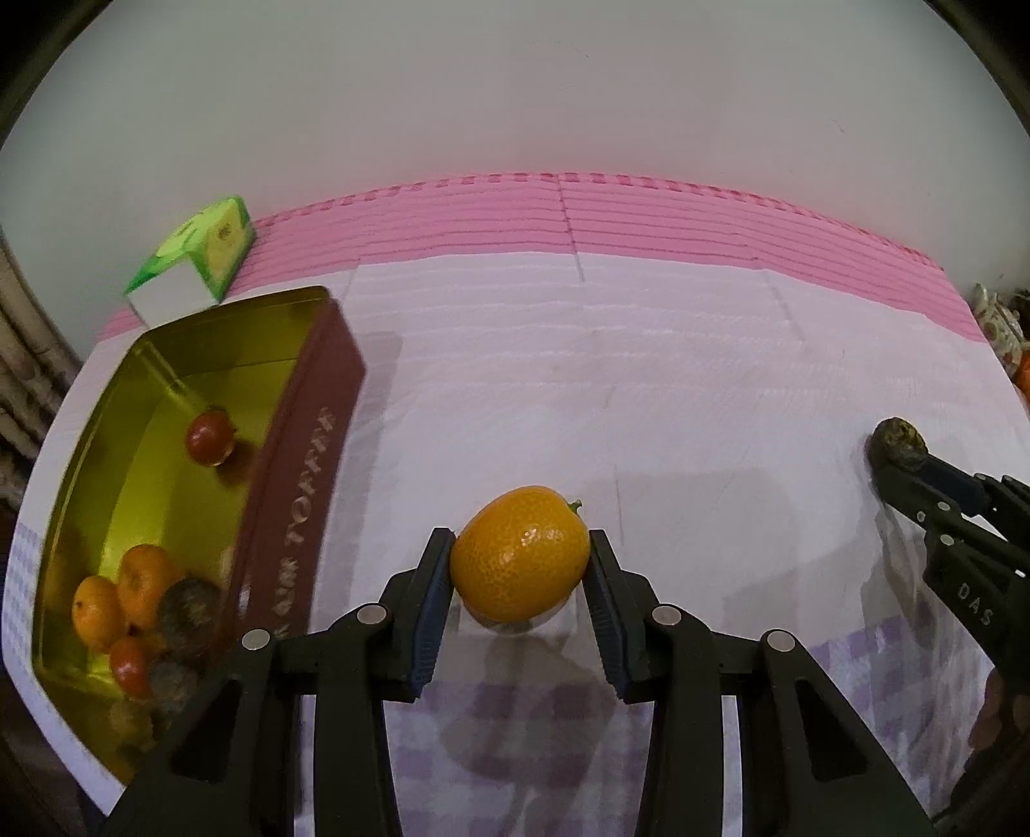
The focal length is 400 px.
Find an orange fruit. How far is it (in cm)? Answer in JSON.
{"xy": [520, 554], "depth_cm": 9.5}
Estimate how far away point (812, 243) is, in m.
0.275
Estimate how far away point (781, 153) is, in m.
0.271
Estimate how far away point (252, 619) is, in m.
0.094
